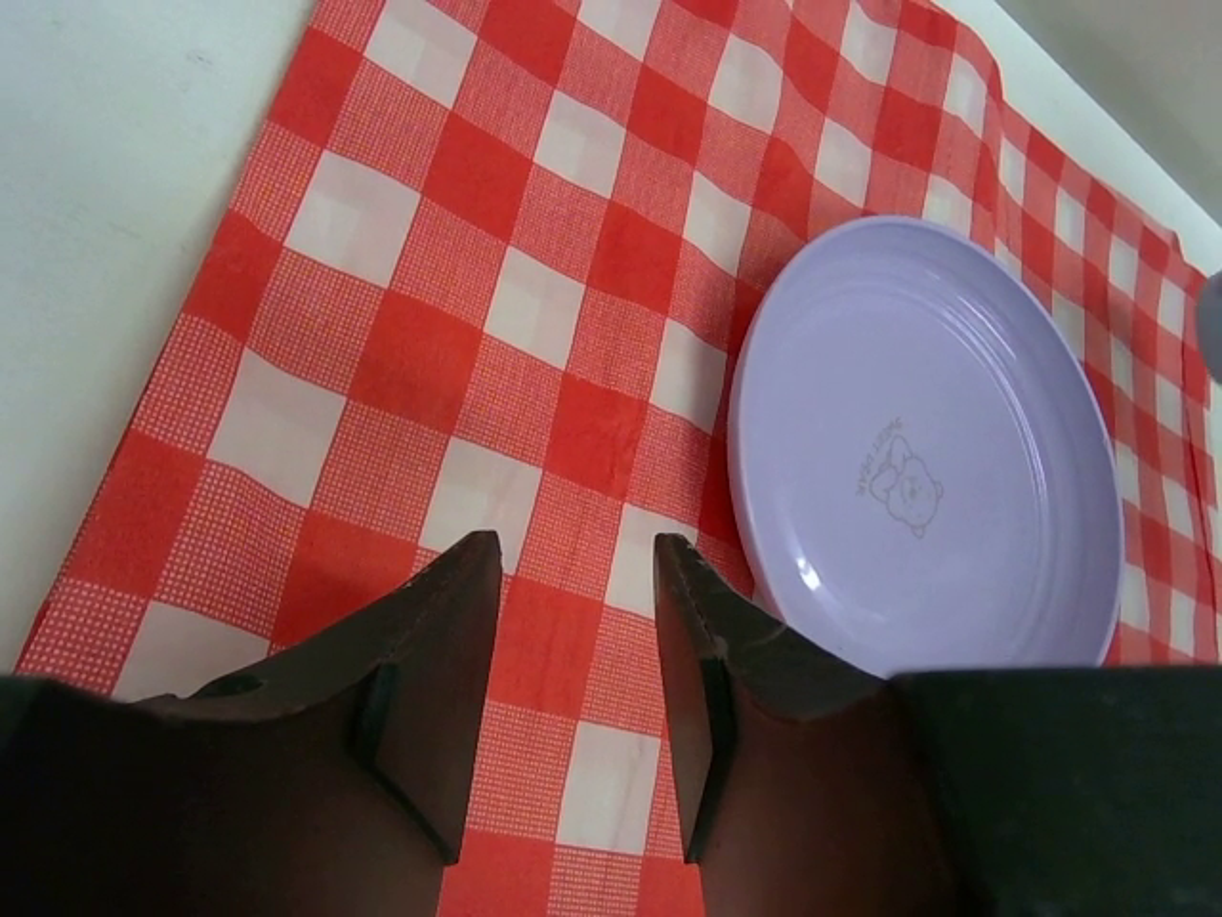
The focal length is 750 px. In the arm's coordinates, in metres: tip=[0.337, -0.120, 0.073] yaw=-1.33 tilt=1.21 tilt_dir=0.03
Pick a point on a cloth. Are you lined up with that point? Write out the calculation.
Cloth: at (510, 224)
Spot straight below the gripper: (480, 582)
Offset right in the picture: about 0.003 m
Offset up in the picture: about 0.108 m
Picture right, in the arm's axes = (cos(yaw), sin(yaw)) = (cos(-1.33), sin(-1.33)) = (0.238, -0.971)
Picture up, in the arm's axes = (-sin(yaw), cos(yaw)) = (0.971, 0.238)
Move = offset right * picture right + offset up * picture up = 0.003 * (0.238, -0.971) + 0.108 * (0.971, 0.238) = (0.106, 0.023) m
New position = tip + move = (0.337, -0.120) + (0.106, 0.023) = (0.443, -0.097) m
Distance to move = sqrt(0.106^2 + 0.023^2) = 0.108 m
Lined up (within 0.02 m)? 0.108 >= 0.02, so no
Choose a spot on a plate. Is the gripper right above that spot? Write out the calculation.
Plate: at (923, 476)
Spot straight below the gripper: (480, 582)
Offset right in the picture: about 0.179 m
Offset up in the picture: about 0.051 m
Picture right, in the arm's axes = (cos(yaw), sin(yaw)) = (cos(-1.33), sin(-1.33)) = (0.238, -0.971)
Picture up, in the arm's axes = (-sin(yaw), cos(yaw)) = (0.971, 0.238)
Move = offset right * picture right + offset up * picture up = 0.179 * (0.238, -0.971) + 0.051 * (0.971, 0.238) = (0.092, -0.162) m
New position = tip + move = (0.337, -0.120) + (0.092, -0.162) = (0.429, -0.282) m
Distance to move = sqrt(0.092^2 + (-0.162)^2) = 0.186 m
Lined up (within 0.02 m)? 0.186 >= 0.02, so no
